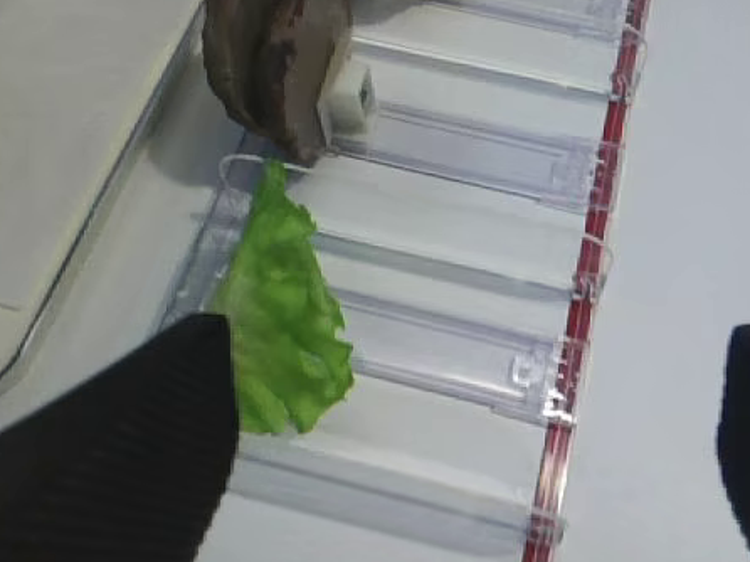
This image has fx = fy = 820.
Side of the lettuce seen at column 290, row 350 with respect to the end effector: left or right? Answer: Left.
How far away does the lettuce seen at column 290, row 350 sit from the point where this was shot? Answer: 12.1 inches.
